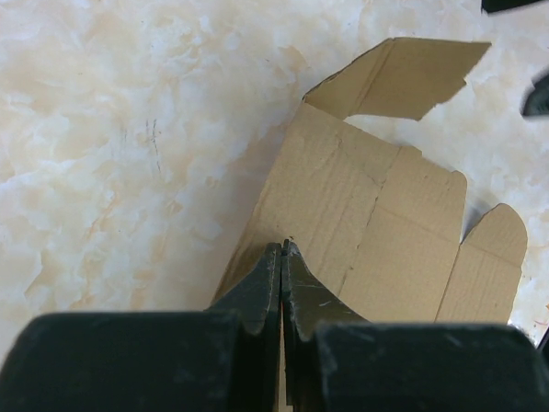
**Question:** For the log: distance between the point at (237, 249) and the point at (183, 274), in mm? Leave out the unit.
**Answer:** 95

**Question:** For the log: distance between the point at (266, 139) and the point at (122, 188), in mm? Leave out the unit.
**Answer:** 99

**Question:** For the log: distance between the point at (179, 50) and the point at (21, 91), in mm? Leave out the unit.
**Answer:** 102

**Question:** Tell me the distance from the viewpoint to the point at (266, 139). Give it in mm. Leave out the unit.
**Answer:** 248

